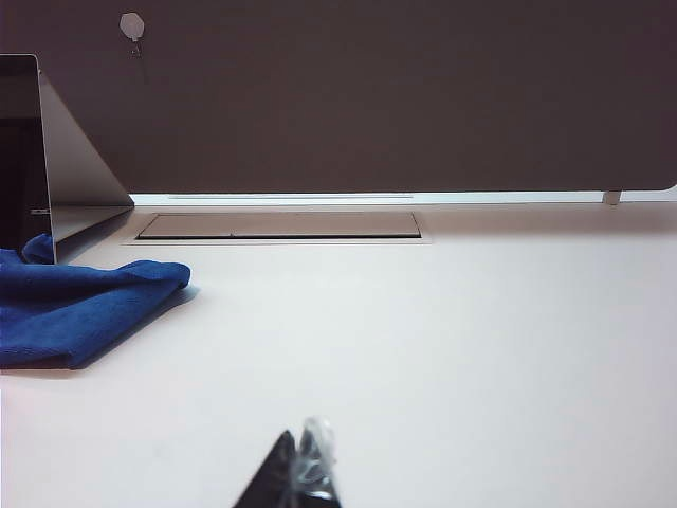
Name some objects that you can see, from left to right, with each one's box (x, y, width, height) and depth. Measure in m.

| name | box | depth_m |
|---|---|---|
| blue cloth | [0, 250, 190, 118] | 0.421 |
| white plastic hook | [120, 13, 25, 30] | 0.633 |

